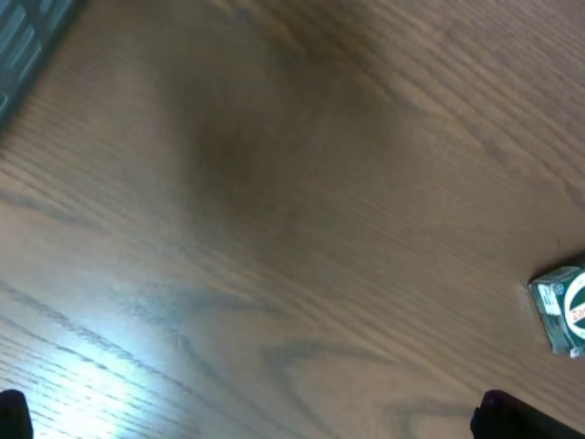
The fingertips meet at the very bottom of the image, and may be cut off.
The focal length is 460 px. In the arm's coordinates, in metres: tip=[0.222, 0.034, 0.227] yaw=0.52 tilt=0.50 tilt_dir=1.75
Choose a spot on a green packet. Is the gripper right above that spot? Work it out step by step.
Green packet: at (580, 295)
Where the gripper would land: (188, 306)
Error right in the image ≈ 0.298 m
Error up in the image ≈ 0.009 m
Image right, in the arm's axes = (cos(yaw), sin(yaw)) = (cos(0.52), sin(0.52)) = (0.868, 0.497)
Image up, in the arm's axes = (-sin(yaw), cos(yaw)) = (-0.497, 0.868)
Move = error right * image right + error up * image up = 0.298 * (0.868, 0.497) + 0.009 * (-0.497, 0.868) = (0.254, 0.156) m
Goal = tip + move = (0.222, 0.034) + (0.254, 0.156) = (0.476, 0.190) m
Length of the move = sqrt(0.254^2 + 0.156^2) = 0.298 m
Lined up (within 0.02 m)? 0.298 >= 0.02, so no
